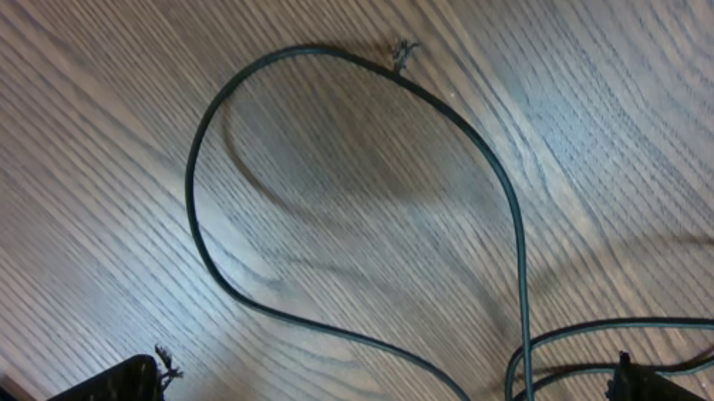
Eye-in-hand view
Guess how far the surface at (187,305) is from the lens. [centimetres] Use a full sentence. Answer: From the lens, the surface at (187,305) is about 28.5 centimetres away.
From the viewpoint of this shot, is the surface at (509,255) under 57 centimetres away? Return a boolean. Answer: True
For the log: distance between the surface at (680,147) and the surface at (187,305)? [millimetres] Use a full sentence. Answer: From the surface at (680,147) to the surface at (187,305) it is 291 millimetres.
